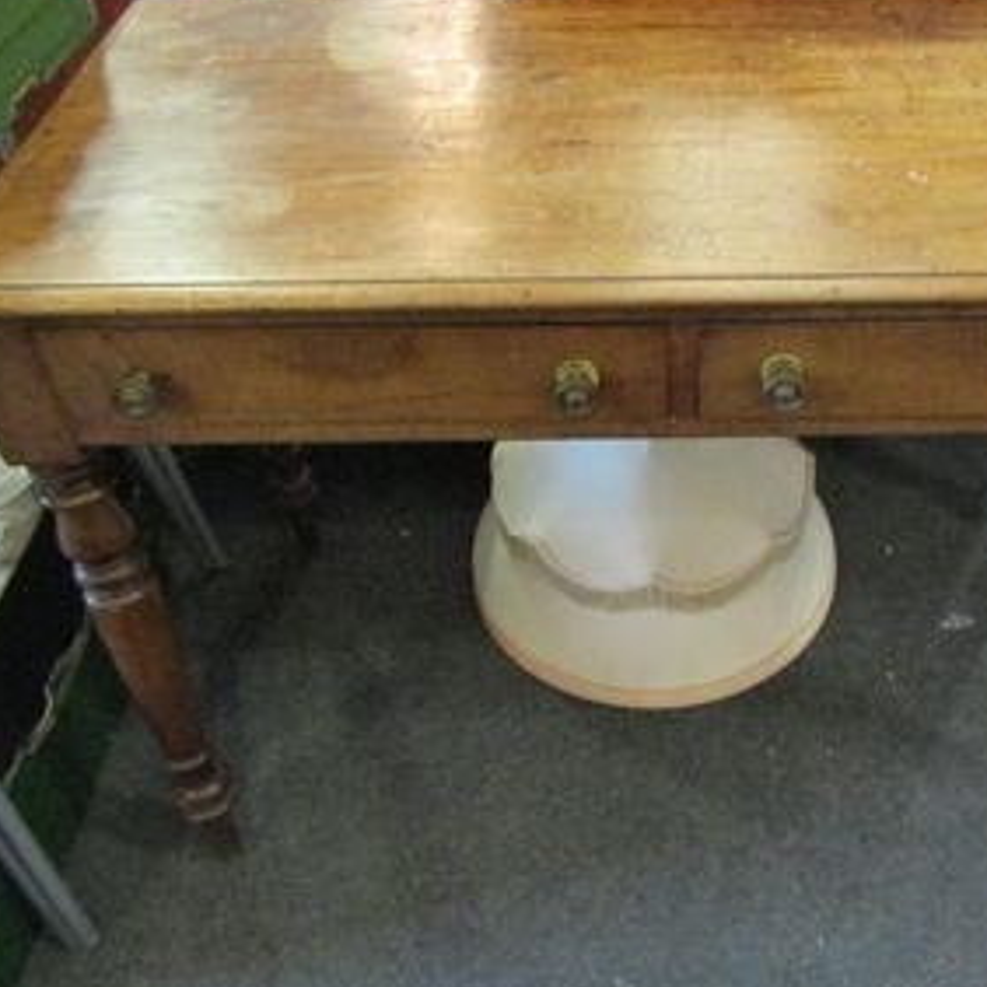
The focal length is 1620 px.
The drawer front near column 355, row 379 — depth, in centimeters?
About 121.5cm

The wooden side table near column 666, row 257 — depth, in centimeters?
About 118.6cm

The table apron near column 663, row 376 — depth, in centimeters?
About 121.6cm

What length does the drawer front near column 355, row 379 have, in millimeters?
About 456mm

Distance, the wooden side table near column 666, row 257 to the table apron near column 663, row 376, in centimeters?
About 9.2cm

